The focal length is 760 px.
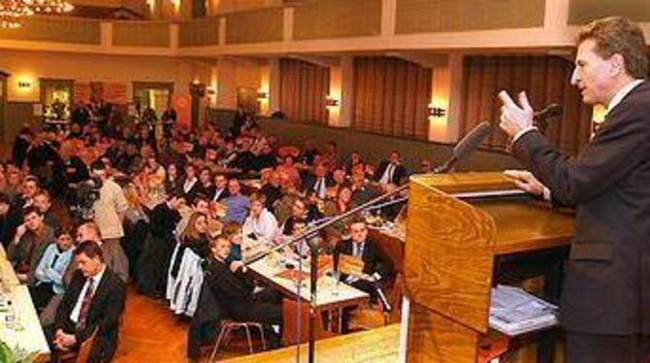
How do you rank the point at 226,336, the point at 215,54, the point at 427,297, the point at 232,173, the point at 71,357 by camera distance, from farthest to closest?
the point at 215,54
the point at 232,173
the point at 226,336
the point at 71,357
the point at 427,297

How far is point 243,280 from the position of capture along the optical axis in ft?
23.6

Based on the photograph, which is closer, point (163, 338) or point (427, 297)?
point (427, 297)

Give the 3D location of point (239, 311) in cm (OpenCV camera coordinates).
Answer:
(-80, 121, 708)

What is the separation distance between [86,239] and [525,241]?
17.9ft

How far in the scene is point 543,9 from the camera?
10539mm

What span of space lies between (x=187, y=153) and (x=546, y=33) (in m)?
8.21

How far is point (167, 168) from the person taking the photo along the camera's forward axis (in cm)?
1391

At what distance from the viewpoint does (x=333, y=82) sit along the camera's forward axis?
18734 millimetres

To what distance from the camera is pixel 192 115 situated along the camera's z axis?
89.1 feet

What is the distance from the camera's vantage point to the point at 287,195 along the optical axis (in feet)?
35.4

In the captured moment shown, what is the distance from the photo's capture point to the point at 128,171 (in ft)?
47.5

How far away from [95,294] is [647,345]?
191 inches

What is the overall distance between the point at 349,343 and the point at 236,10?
19503 millimetres

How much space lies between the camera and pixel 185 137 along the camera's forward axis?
18.9 meters

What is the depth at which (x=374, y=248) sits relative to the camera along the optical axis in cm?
829

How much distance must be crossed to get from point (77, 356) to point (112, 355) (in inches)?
17.0

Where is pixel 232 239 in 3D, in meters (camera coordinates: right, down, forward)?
(-0.95, 0.59, 7.79)

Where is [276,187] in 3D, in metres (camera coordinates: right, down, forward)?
(-0.74, 0.10, 11.47)

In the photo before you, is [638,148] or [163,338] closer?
[638,148]

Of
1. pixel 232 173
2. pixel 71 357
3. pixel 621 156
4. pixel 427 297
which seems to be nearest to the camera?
pixel 621 156

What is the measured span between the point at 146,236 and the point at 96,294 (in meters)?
3.41

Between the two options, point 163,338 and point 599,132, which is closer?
point 599,132
